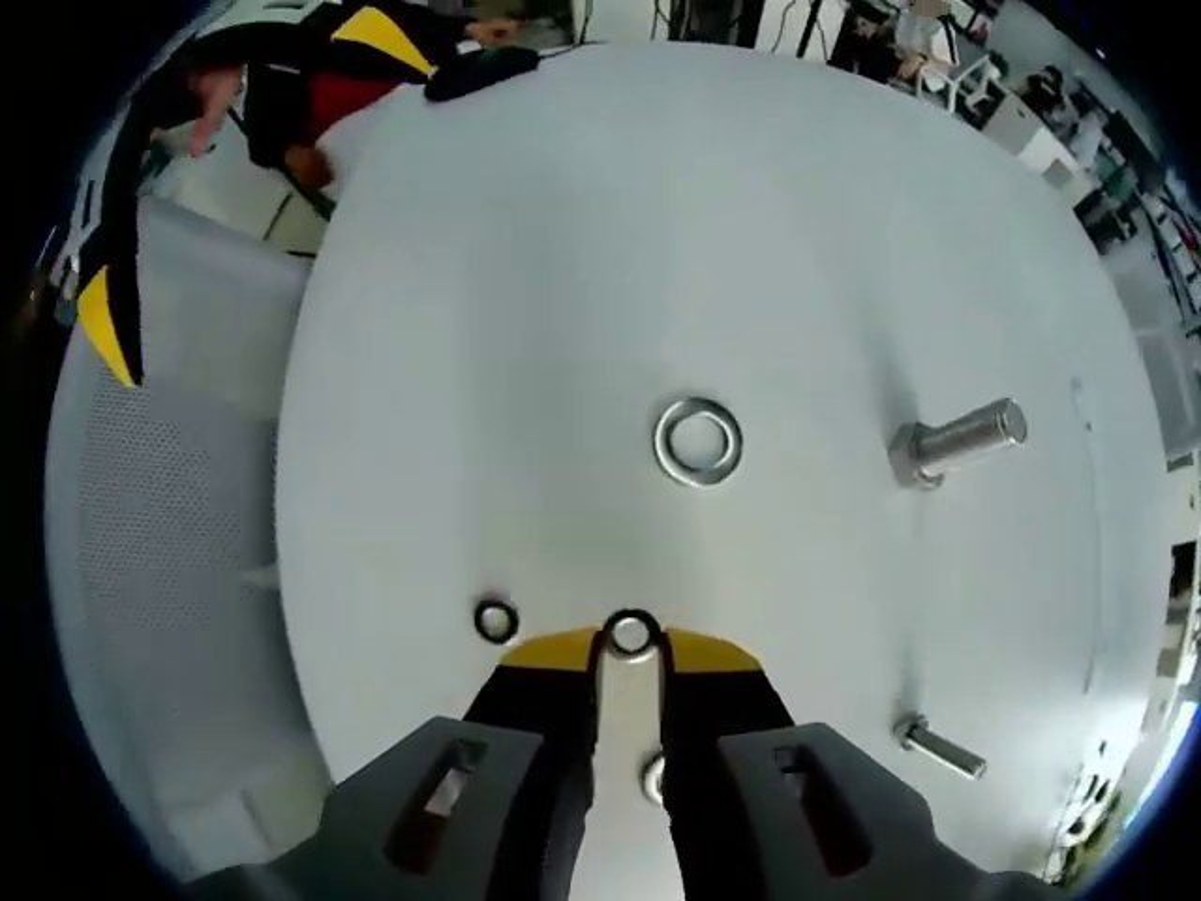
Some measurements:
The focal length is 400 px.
the small washer near (699, 477) aperture needed (metres): 0.034
